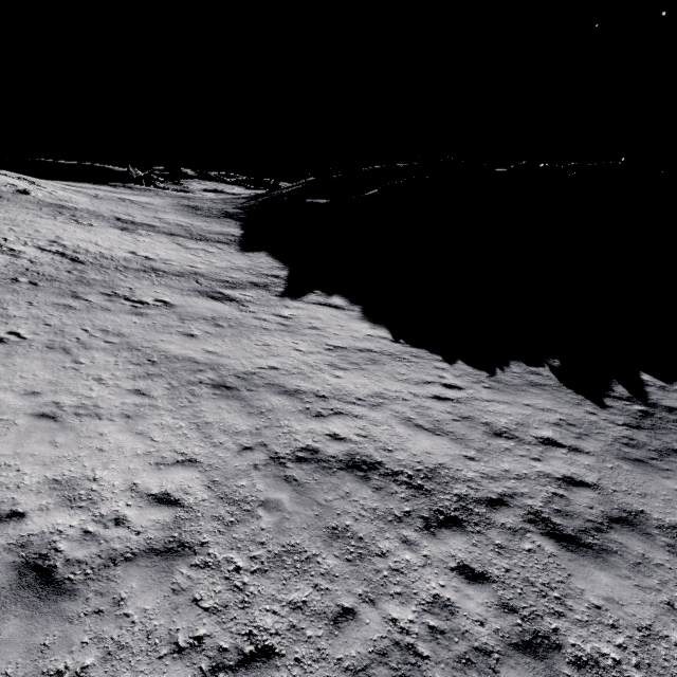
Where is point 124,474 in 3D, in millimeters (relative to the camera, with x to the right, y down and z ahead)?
(-4442, 2819, 7020)

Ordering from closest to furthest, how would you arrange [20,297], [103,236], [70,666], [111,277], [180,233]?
[70,666] → [20,297] → [111,277] → [103,236] → [180,233]

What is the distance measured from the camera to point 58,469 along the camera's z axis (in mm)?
6852

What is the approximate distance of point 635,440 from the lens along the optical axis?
32.1 ft

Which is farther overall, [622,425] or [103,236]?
[103,236]

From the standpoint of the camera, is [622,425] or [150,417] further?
[622,425]

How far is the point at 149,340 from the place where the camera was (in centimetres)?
1271

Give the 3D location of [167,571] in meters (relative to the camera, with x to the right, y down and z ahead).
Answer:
(-2.74, 3.74, 5.43)

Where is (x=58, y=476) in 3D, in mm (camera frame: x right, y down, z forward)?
(-5534, 2730, 6695)

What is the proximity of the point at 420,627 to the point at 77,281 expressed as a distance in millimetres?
19819

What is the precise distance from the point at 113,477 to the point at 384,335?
38.5 feet

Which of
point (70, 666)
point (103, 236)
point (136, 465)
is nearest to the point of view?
point (70, 666)

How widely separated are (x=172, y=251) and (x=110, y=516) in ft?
81.7

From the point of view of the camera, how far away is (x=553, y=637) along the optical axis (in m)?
5.14

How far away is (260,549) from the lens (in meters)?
6.00

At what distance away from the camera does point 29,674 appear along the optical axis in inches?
162

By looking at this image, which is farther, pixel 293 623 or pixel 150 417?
pixel 150 417

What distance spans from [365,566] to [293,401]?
204 inches

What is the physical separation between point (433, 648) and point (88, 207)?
158 feet

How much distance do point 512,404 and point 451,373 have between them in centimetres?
243

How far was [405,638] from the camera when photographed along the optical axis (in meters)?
4.96

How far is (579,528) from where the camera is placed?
276 inches

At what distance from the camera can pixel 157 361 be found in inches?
449
